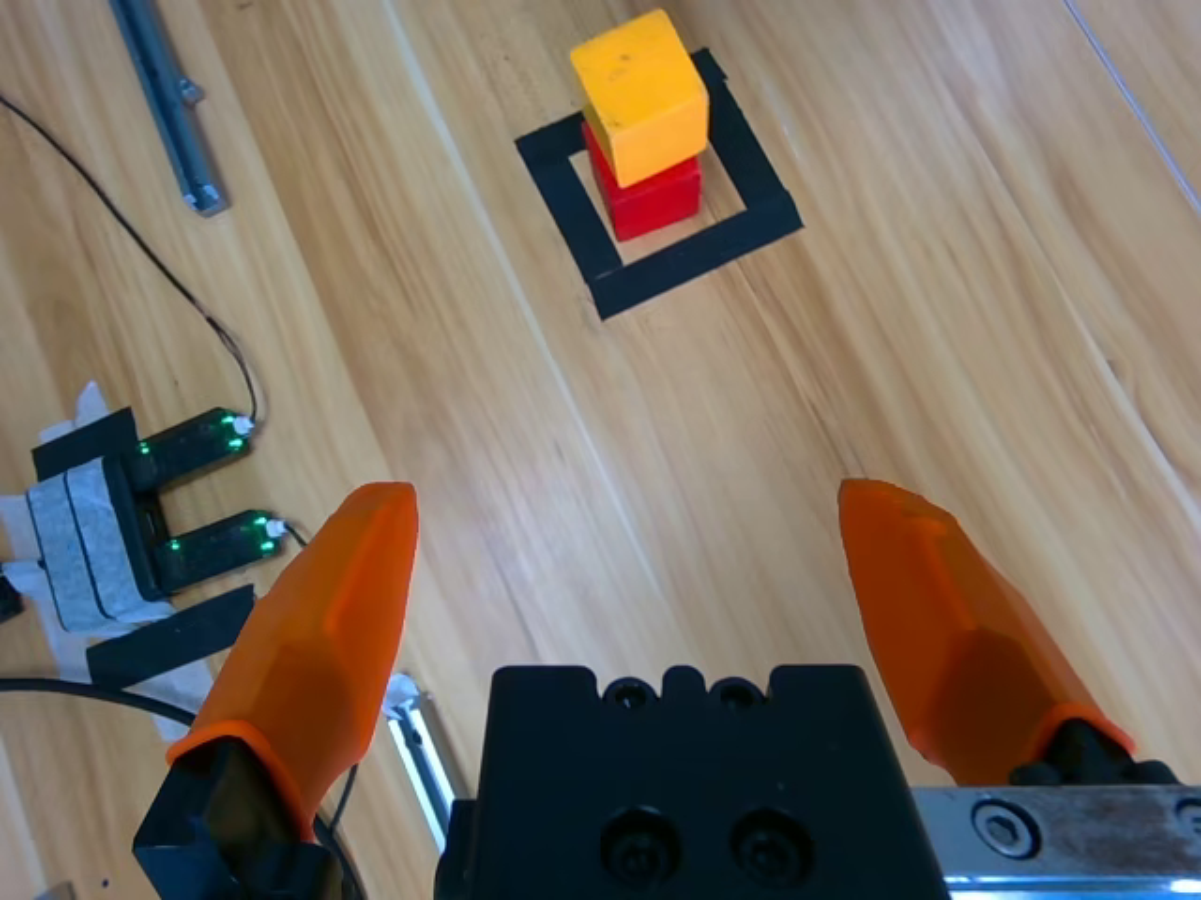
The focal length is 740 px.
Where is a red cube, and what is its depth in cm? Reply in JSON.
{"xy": [650, 194], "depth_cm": 30.9}
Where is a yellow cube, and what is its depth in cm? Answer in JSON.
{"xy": [642, 94], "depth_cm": 26.7}
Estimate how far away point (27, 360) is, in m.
0.369
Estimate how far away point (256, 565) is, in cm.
34.5
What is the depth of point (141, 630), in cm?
34.5
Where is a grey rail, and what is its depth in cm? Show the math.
Pixel: (166, 85)
Endpoints: (152, 111), (201, 93)
Span in the image = √((201 - 152)² + (111 - 93)²) = 52 px
True span ≈ 2.6 cm
Distance from the camera = focal length × true span / span in the image = 740 × 2.6 / 52 = 37.0 cm
